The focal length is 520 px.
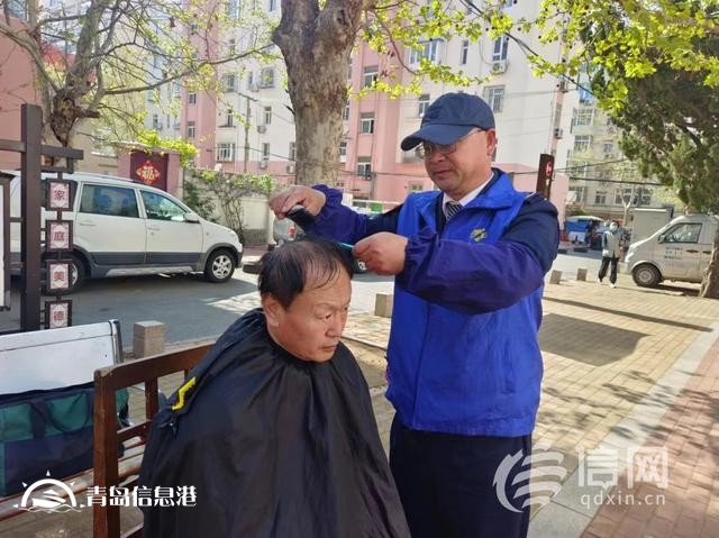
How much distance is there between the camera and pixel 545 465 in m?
3.36

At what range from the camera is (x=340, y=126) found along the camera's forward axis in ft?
13.3

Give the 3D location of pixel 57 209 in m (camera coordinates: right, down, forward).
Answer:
(-2.02, -0.40, 3.46)

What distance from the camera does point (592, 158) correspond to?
138 ft

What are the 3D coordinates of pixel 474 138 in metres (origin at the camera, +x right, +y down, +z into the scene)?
(0.33, -0.38, 1.49)

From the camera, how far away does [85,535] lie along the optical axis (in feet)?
7.95

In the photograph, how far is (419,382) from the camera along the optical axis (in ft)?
5.24

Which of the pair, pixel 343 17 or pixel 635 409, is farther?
pixel 635 409

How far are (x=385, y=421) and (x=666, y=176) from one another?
40.2 ft

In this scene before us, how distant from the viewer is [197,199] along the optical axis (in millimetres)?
14664

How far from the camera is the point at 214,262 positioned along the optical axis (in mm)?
9312

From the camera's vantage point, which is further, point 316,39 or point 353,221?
point 316,39

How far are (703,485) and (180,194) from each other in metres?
13.5

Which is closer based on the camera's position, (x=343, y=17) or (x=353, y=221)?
(x=353, y=221)

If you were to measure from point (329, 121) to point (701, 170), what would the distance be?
1085cm

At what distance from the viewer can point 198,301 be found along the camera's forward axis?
307 inches

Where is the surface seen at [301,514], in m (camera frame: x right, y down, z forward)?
(-0.15, 0.64, 1.35)

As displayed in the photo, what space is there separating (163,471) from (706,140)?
1304 cm

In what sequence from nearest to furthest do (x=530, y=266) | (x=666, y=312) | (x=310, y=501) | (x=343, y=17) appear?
(x=530, y=266) → (x=310, y=501) → (x=343, y=17) → (x=666, y=312)

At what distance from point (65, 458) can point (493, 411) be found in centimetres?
174

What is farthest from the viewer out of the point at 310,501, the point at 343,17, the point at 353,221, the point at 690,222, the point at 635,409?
the point at 690,222

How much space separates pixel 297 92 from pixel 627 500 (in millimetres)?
3476

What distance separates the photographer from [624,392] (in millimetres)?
4895
